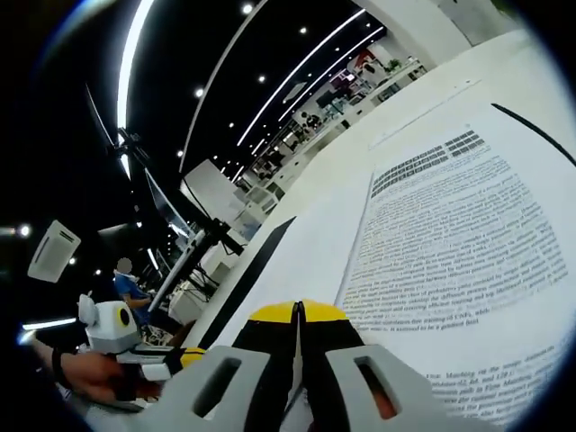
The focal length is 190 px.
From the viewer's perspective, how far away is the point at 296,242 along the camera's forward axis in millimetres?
277

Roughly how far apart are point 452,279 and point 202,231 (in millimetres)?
485

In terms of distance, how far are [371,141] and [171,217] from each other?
57.2 cm

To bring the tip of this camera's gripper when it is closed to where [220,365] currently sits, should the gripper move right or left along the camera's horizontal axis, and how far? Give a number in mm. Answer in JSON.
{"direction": "left", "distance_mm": 29}

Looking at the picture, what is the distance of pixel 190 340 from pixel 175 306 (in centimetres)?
131.3

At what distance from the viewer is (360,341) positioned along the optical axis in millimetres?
64

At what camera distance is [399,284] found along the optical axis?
0.295ft

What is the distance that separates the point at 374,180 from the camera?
0.703ft

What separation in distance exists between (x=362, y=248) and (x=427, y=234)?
0.056 metres

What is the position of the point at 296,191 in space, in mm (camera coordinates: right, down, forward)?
(5, -98, 637)

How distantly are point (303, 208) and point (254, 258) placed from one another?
0.503ft

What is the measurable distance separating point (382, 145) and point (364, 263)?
26.7cm

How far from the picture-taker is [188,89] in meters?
2.256

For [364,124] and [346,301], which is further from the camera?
[364,124]

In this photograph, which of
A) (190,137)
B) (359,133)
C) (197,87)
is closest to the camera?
(359,133)

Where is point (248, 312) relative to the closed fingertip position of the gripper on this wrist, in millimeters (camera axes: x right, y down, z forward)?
(-63, 55, 92)

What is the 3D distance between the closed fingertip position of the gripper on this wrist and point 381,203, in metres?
0.117

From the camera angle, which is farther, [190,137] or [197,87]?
[190,137]

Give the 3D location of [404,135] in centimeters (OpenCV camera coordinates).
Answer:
(18.0, -14.0, 25.4)

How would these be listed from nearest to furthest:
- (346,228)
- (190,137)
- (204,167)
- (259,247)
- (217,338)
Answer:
(346,228) → (217,338) → (259,247) → (190,137) → (204,167)

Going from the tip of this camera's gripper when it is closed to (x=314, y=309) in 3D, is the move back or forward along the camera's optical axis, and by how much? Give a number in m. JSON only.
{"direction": "back", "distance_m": 0.029}

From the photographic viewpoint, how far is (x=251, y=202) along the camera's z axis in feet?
11.232

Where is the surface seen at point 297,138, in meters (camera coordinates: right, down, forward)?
(0.076, -2.515, 5.445)

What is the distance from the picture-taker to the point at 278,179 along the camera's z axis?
113.93 inches

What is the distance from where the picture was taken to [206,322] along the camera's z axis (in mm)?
326

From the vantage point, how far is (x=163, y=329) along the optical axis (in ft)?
4.162

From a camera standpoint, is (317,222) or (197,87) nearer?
(317,222)
